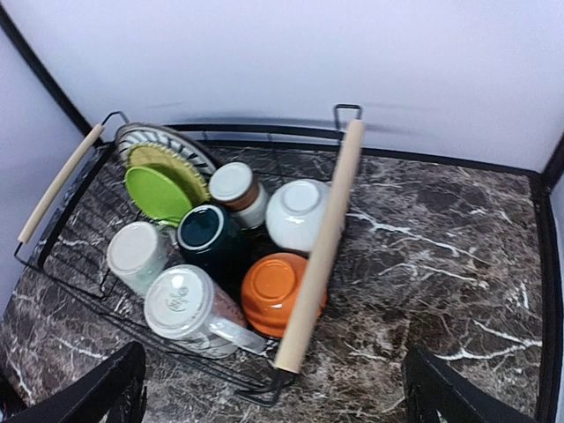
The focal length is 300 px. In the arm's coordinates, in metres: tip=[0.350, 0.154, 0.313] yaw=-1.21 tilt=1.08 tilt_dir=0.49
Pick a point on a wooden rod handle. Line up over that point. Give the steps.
Wooden rod handle: pixel (298, 332)
Where the gripper would land: (332, 387)
Offset right in the picture ≈ -0.009 m
Offset up in the picture ≈ 0.035 m
Picture right, in the arm's axes = (cos(yaw), sin(yaw)) = (cos(-1.21), sin(-1.21)) = (0.353, -0.936)
Picture up, in the arm's axes = (-sin(yaw), cos(yaw)) = (0.936, 0.353)
Move = offset right · picture right + offset up · picture up = -0.009 · (0.353, -0.936) + 0.035 · (0.936, 0.353) = (0.030, 0.021) m
New position = tip + move = (0.350, 0.154) + (0.030, 0.021) = (0.380, 0.175) m
Distance to move = √(0.030² + 0.021²) = 0.037 m
Lined up before moving (within 0.02 m)? 0.037 ≥ 0.02, so no
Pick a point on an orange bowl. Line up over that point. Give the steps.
Orange bowl: pixel (273, 281)
Where the gripper would land: (332, 387)
Offset right in the picture ≈ -0.057 m
Offset up in the picture ≈ 0.126 m
Picture right, in the arm's axes = (cos(yaw), sin(yaw)) = (cos(-1.21), sin(-1.21)) = (0.353, -0.936)
Picture up, in the arm's axes = (-sin(yaw), cos(yaw)) = (0.936, 0.353)
Move = offset right · picture right + offset up · picture up = -0.057 · (0.353, -0.936) + 0.126 · (0.936, 0.353) = (0.098, 0.098) m
New position = tip + move = (0.350, 0.154) + (0.098, 0.098) = (0.448, 0.252) m
Distance to move = √(0.098² + 0.098²) = 0.139 m
Lined up before moving (within 0.02 m)? 0.139 ≥ 0.02, so no
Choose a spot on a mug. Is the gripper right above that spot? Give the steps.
Mug: pixel (189, 310)
Where the gripper would land: (332, 387)
Offset right in the picture ≈ -0.130 m
Offset up in the picture ≈ 0.074 m
Picture right, in the arm's axes = (cos(yaw), sin(yaw)) = (cos(-1.21), sin(-1.21)) = (0.353, -0.936)
Picture up, in the arm's axes = (-sin(yaw), cos(yaw)) = (0.936, 0.353)
Move = offset right · picture right + offset up · picture up = -0.130 · (0.353, -0.936) + 0.074 · (0.936, 0.353) = (0.023, 0.148) m
New position = tip + move = (0.350, 0.154) + (0.023, 0.148) = (0.373, 0.302) m
Distance to move = √(0.023² + 0.148²) = 0.150 m
Lined up (within 0.02 m)? 0.150 ≥ 0.02, so no
